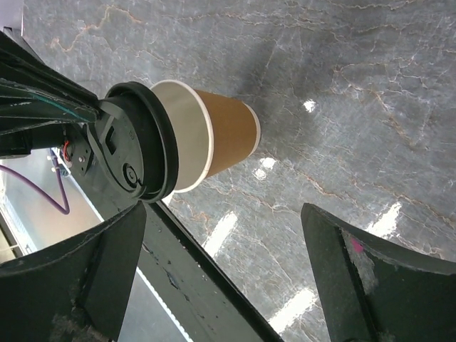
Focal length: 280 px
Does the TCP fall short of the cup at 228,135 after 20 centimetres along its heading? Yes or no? No.
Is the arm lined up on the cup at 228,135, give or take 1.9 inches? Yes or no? Yes.
